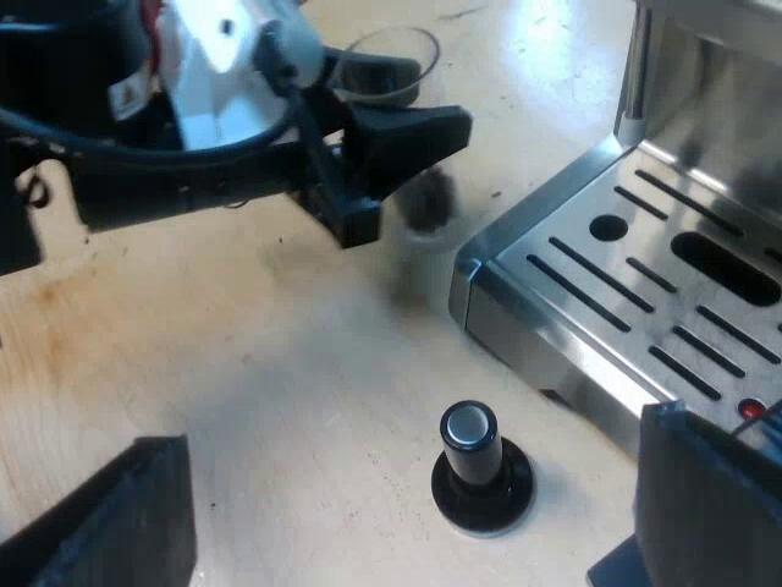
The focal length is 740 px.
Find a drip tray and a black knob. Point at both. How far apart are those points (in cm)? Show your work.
Drip tray: at (631, 300), depth ≈ 35.7 cm
Black knob: at (482, 476), depth ≈ 34.0 cm
Gap across the image ≈ 10.8 cm
Depth gap = 35.7 - 34.0 = 1.7 cm
Straight-line distance = √(gap across the image² + depth gap²) = √(10.8² + 1.7²) = 10.9 cm
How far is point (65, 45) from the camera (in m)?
0.27
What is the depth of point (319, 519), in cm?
38.2
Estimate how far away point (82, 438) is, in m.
0.44
